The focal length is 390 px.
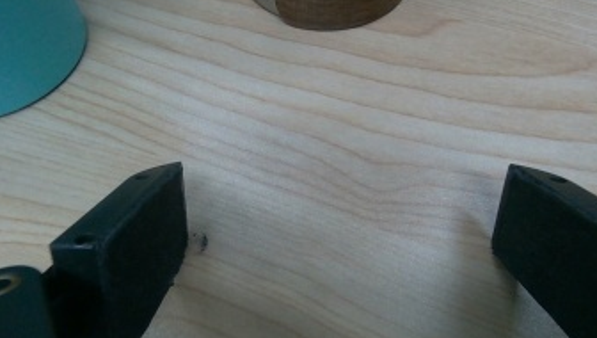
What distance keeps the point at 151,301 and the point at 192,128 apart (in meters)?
0.061

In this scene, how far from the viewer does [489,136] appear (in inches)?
4.65

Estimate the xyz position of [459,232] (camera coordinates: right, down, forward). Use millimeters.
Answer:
(44, 17, 104)

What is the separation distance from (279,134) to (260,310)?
0.051 m

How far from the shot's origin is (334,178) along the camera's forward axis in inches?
4.41

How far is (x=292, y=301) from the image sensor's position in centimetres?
9.7

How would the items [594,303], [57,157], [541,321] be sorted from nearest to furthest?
[594,303]
[541,321]
[57,157]

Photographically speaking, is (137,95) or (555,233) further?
(137,95)

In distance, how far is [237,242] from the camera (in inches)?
4.09

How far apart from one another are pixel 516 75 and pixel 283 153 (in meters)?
0.083

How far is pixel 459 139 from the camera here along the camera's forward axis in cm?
11.7

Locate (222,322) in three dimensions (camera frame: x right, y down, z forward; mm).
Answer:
(-18, 38, 94)

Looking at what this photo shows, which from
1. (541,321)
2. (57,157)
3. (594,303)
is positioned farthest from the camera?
(57,157)

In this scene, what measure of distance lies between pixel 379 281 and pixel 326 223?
21 mm

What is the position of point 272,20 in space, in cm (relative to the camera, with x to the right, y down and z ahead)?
(-0.9, -5.5, 14.2)

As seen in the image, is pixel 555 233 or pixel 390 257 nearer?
pixel 555 233

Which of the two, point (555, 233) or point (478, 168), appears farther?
point (478, 168)

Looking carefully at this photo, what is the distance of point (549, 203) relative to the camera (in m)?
0.073

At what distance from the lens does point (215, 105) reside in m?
0.124

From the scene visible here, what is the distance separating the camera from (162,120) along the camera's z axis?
0.122 m

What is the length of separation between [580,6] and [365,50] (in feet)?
0.282

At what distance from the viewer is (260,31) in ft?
0.457
